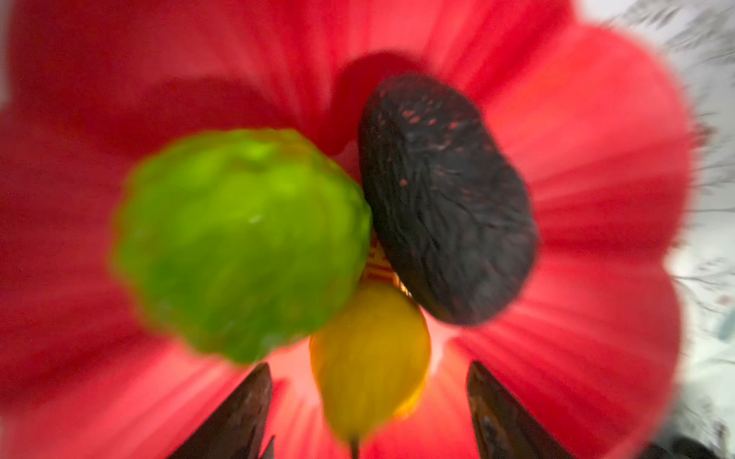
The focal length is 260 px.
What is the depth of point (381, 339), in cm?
8.9
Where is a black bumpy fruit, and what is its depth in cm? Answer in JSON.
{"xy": [445, 190], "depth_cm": 7.7}
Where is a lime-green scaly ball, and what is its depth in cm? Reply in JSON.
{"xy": [243, 222], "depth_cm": 5.4}
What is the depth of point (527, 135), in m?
0.11
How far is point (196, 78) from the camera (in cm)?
9.1
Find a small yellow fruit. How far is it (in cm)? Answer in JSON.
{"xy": [371, 349], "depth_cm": 8.7}
